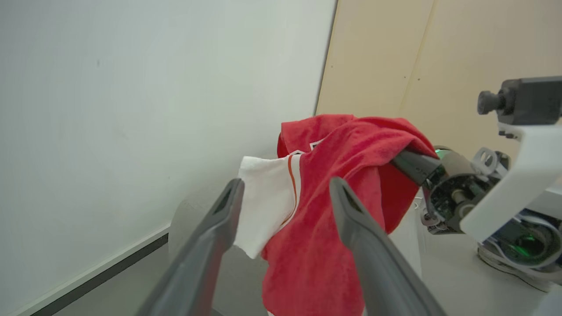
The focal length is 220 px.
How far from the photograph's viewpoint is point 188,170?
2.565ft

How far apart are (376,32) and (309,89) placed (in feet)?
1.799

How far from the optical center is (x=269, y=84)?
1.075 metres

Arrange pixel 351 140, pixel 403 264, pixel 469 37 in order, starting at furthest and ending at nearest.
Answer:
1. pixel 469 37
2. pixel 351 140
3. pixel 403 264

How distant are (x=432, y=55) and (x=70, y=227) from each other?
181.4 centimetres

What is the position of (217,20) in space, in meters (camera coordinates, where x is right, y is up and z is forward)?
(-0.213, 0.492, 0.699)

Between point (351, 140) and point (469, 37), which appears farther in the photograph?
point (469, 37)

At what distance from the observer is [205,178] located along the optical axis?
0.873m

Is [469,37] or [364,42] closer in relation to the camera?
[469,37]

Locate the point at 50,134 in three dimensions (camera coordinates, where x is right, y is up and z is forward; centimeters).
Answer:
(-48.0, 6.9, 41.8)

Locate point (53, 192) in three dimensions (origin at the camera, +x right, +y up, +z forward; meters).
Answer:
(-0.506, -0.057, 0.448)

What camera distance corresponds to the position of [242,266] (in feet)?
1.314

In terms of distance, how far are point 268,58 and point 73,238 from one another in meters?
0.968

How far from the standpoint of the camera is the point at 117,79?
0.501 meters

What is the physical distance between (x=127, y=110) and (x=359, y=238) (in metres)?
0.655

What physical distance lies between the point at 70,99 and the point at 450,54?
1719 mm

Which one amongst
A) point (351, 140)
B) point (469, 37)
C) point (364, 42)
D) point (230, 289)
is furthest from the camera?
point (364, 42)

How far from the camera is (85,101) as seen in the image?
1.498ft

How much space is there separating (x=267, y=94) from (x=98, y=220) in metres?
0.860

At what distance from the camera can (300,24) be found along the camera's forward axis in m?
1.184

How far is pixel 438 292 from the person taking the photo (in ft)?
2.306

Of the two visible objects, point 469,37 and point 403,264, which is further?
point 469,37

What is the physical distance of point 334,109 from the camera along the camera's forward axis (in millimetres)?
1656
